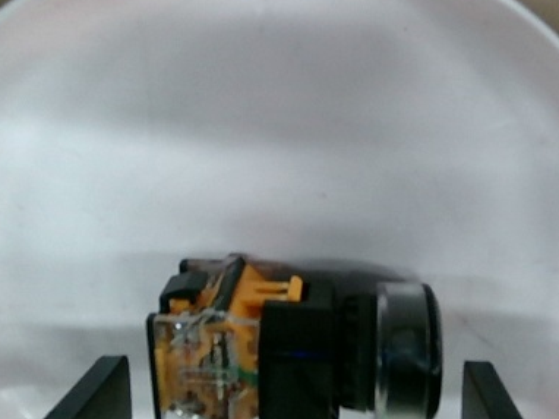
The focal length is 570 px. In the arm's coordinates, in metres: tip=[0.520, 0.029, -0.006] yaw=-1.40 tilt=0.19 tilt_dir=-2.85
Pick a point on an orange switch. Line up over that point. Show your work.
Orange switch: pixel (289, 364)
Where the gripper would land: (301, 374)
Gap right in the picture: about -0.001 m
Gap up in the picture: about 0.025 m
Picture right, in the arm's axes = (cos(yaw), sin(yaw)) = (cos(-1.40), sin(-1.40)) = (0.170, -0.985)
Picture up, in the arm's axes = (-sin(yaw), cos(yaw)) = (0.985, 0.170)
Move = gap right * picture right + gap up * picture up = -0.001 * (0.170, -0.985) + 0.025 * (0.985, 0.170) = (0.024, 0.005) m
Goal = tip + move = (0.520, 0.029) + (0.024, 0.005) = (0.544, 0.034) m
Length of the move = sqrt(0.024^2 + 0.005^2) = 0.025 m
Lined up to begin with (within 0.02 m)? 0.025 >= 0.02, so no
